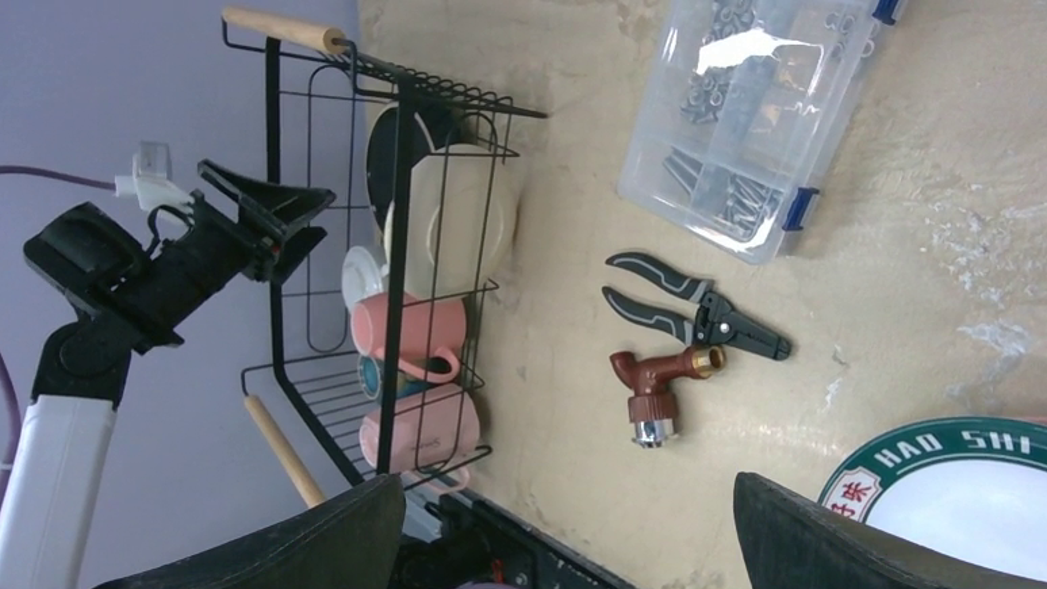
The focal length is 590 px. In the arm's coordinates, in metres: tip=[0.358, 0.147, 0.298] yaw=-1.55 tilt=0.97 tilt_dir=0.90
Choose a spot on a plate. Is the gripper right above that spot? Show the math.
Plate: pixel (1007, 493)
Spot straight below the gripper: (934, 333)
Offset right in the picture ≈ 0.048 m
Offset up in the picture ≈ -0.073 m
Picture right, in the arm's axes = (cos(yaw), sin(yaw)) = (cos(-1.55), sin(-1.55)) = (0.021, -1.000)
Picture up, in the arm's axes = (-sin(yaw), cos(yaw)) = (1.000, 0.021)
Move = offset right * picture right + offset up * picture up = 0.048 * (0.021, -1.000) + (-0.073) * (1.000, 0.021) = (-0.072, -0.050) m
New position = tip + move = (0.358, 0.147) + (-0.072, -0.050) = (0.286, 0.097) m
Distance to move = sqrt((-0.072)^2 + (-0.050)^2) = 0.088 m
Lined up (within 0.02 m)? 0.088 >= 0.02, so no
